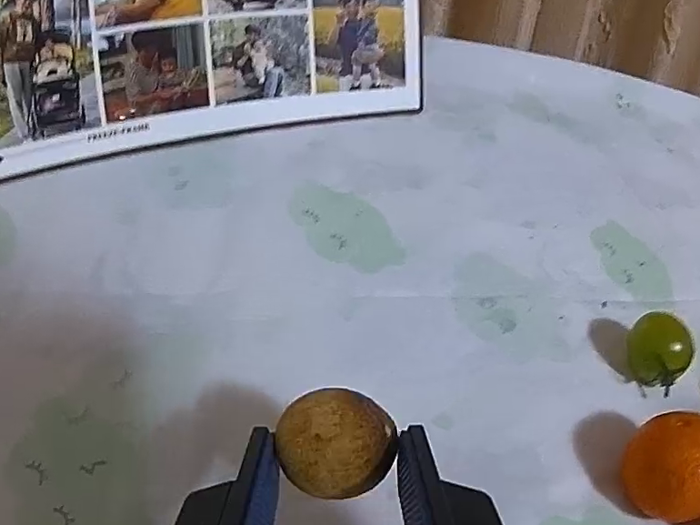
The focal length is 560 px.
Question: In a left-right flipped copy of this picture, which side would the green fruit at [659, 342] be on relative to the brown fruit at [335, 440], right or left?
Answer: left

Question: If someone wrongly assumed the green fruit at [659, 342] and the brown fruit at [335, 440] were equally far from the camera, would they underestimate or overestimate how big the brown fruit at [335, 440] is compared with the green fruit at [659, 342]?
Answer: overestimate

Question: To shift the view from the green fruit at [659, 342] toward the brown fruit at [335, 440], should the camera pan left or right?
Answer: left

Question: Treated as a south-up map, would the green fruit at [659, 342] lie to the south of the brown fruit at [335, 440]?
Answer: yes

